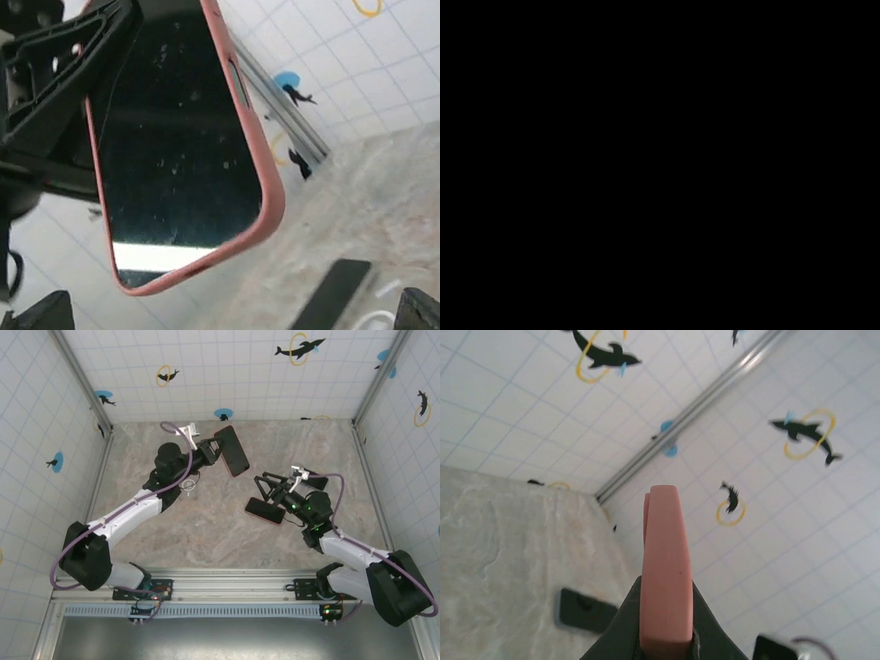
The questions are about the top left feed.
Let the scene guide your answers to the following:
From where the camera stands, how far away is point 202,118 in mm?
154

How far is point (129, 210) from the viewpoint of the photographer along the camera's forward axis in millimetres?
167

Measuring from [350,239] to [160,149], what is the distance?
481mm

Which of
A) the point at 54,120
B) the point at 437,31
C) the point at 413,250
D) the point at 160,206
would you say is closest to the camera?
the point at 160,206

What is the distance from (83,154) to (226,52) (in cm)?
10.1

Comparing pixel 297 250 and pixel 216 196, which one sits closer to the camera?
pixel 216 196

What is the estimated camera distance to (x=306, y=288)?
576 millimetres

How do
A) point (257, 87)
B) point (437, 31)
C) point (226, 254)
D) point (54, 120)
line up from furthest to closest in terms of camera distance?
point (257, 87) > point (437, 31) > point (54, 120) > point (226, 254)

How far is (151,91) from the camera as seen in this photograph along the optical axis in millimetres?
175

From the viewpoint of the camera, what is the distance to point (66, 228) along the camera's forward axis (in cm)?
74.7

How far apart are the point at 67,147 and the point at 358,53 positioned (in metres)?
0.595

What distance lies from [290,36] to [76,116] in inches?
25.12

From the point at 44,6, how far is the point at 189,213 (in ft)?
0.626

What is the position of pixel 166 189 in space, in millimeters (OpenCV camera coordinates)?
(-18, 9, 158)

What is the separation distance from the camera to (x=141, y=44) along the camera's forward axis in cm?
18.7

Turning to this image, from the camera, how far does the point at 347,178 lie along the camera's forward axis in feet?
2.436

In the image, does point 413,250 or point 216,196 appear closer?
point 216,196

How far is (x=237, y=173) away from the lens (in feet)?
0.457

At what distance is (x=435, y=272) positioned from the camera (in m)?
0.437

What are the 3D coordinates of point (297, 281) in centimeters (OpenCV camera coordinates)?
(10.3, 15.6, 60.5)

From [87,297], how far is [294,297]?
14.11 inches

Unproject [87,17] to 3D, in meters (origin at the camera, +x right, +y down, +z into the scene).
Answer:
(-0.061, -0.069, 0.207)

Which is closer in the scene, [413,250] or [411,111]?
[413,250]
